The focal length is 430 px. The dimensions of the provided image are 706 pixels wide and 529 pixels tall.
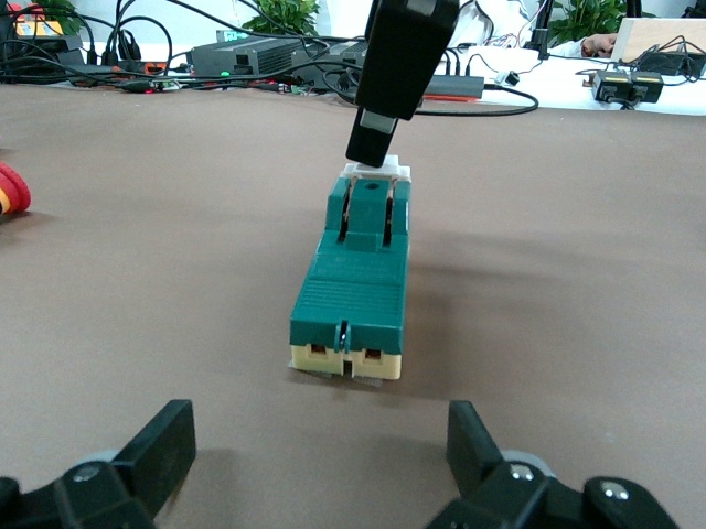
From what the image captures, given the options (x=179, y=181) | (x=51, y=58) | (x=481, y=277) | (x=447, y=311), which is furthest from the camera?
(x=51, y=58)

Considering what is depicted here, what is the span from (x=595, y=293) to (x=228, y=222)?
0.741ft

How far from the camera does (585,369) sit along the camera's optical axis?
17.7 centimetres

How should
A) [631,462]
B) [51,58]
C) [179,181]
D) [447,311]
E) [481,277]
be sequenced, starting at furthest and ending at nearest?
[51,58]
[179,181]
[481,277]
[447,311]
[631,462]

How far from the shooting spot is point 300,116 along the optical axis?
1.738 feet

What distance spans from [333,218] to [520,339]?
4.14 inches

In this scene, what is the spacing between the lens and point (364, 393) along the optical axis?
0.545 feet

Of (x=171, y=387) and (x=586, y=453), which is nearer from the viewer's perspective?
(x=586, y=453)

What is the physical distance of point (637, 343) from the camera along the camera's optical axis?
0.627ft

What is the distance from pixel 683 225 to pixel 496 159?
0.533 feet

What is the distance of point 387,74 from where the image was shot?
18.5 centimetres

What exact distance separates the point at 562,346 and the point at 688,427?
5.1cm

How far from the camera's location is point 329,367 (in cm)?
17.0

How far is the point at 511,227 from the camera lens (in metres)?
0.285

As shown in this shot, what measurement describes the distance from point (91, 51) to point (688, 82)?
3.502 feet

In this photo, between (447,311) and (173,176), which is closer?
(447,311)

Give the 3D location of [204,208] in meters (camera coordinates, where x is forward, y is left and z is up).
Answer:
(0.307, 0.109, 0.044)

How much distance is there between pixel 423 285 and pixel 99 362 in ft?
0.507

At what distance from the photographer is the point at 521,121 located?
0.516 m

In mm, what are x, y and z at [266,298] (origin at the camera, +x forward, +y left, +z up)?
(218, 46, -15)

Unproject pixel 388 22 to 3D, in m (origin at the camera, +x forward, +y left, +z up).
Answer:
(0.169, -0.013, 0.098)

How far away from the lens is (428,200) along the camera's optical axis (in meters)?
0.323

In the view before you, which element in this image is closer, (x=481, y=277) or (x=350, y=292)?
(x=350, y=292)
